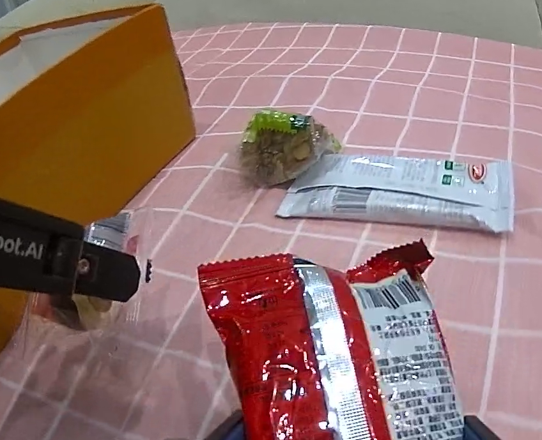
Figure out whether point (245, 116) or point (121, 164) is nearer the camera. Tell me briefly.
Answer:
The closer one is point (121, 164).
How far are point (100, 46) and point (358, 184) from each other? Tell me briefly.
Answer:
Looks like 18.6 centimetres.
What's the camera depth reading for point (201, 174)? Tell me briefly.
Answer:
Roughly 33.7 centimetres from the viewpoint.
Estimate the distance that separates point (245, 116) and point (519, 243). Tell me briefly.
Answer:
It comes to 24.2 centimetres.
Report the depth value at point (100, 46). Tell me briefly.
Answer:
I'd estimate 27.9 centimetres.
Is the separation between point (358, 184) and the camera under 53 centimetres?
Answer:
Yes.
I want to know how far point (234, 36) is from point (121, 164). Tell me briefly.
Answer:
About 30.6 centimetres apart.
